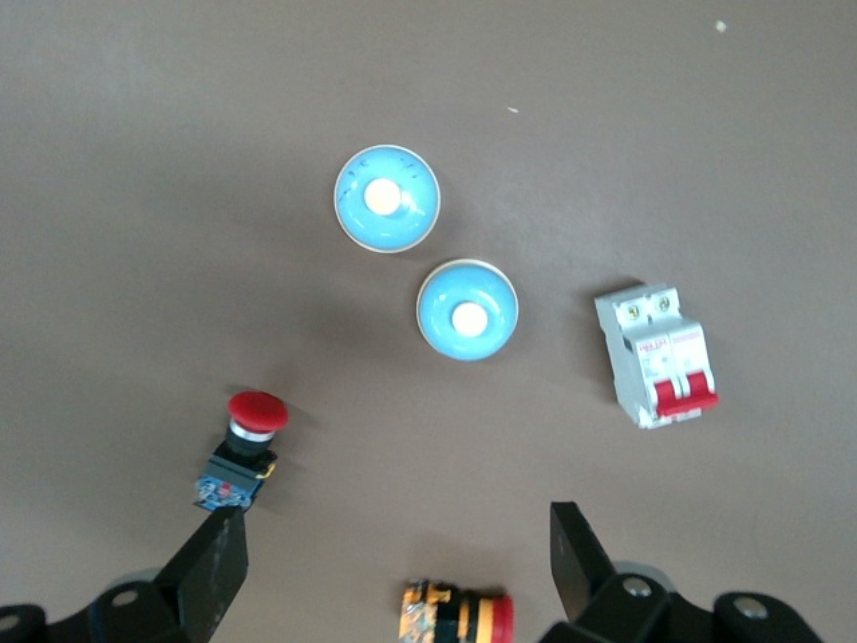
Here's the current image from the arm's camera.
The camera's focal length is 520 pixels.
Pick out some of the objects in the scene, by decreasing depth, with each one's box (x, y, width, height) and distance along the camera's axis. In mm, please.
1. orange and black cylinder: [399, 579, 115, 64], 345 mm
2. red emergency stop button: [228, 391, 60, 43], 324 mm
3. blue round disc: [416, 259, 102, 101], 292 mm
4. blue round disc: [335, 145, 106, 108], 281 mm
5. white circuit breaker: [596, 285, 123, 144], 269 mm

